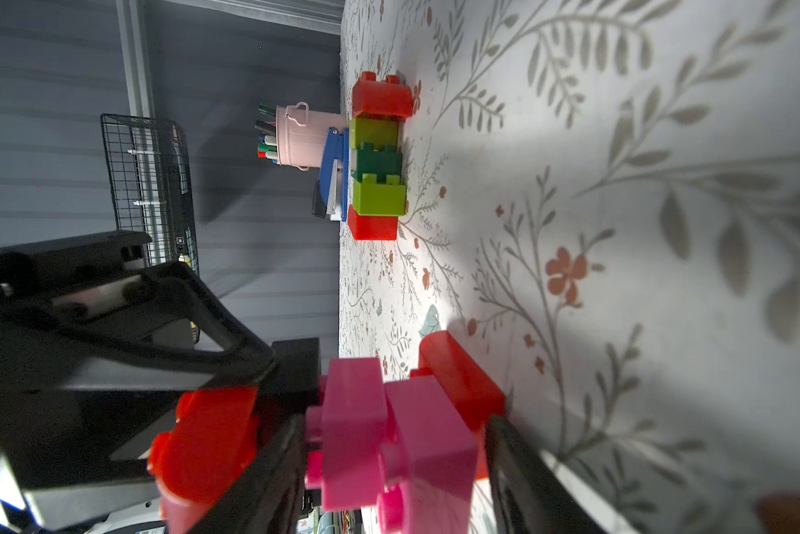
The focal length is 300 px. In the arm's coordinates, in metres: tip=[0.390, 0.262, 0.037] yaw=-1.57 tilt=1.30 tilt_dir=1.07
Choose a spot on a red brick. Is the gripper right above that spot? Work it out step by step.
Red brick: pixel (461, 383)
Where the gripper would land: (403, 433)
Gap right in the picture ≈ -0.003 m
Gap up in the picture ≈ 0.012 m
Picture right, in the arm's axes = (cos(yaw), sin(yaw)) = (cos(-1.57), sin(-1.57)) = (0.001, -1.000)
Picture up, in the arm's axes = (-sin(yaw), cos(yaw)) = (1.000, 0.001)
Move = gap right × picture right + gap up × picture up = -0.003 × (0.001, -1.000) + 0.012 × (1.000, 0.001) = (0.012, 0.003) m
Goal = tip + move = (0.390, 0.262) + (0.012, 0.003) = (0.402, 0.265) m
Distance to move = √(0.012² + 0.003²) = 0.012 m
Lined up (within 0.02 m)? 0.012 < 0.02, so yes
